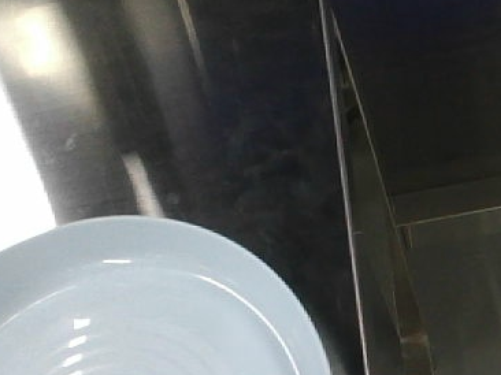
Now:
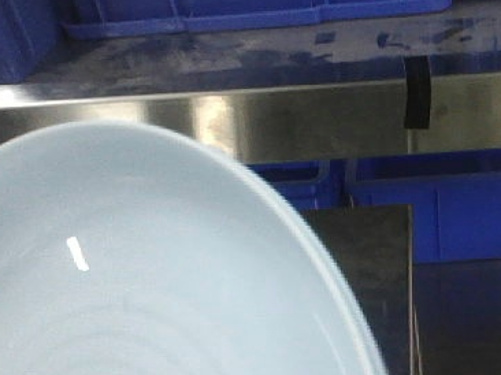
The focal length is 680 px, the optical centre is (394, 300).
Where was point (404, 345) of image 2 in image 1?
[315, 97]
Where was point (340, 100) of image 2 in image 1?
out of view
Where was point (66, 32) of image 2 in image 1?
out of view
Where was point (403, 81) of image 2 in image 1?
out of view
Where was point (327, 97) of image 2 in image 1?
out of view
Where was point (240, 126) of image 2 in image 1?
out of view
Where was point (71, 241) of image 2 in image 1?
out of view
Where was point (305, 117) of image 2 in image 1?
out of view
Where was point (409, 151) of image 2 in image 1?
out of view
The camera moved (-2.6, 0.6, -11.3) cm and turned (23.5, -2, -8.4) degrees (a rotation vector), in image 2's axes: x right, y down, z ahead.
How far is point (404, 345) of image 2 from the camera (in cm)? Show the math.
Same point in image 1: (315, 97)
Lens distortion: small
Without the rotation = (315, 97) rotated by (-23.5, 2, 8.4) degrees = (351, 374)
Parallax in x = 351 − 404 = -53 px
Pixels from centre = 351 − 394 = -43 px
Depth = (focal length × move right − pixels from centre × move ahead) ÷ parallax = (680 × (-2.6) − (-43) × (-11.3)) ÷ (-53) = (-1768 − 485.9) ÷ (-53) = -2253.9 ÷ (-53) = 42.5 cm
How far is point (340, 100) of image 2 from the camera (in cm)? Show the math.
Same point in image 1: out of view, so can't triangulate
Depth by eye ≈ 48.4 cm
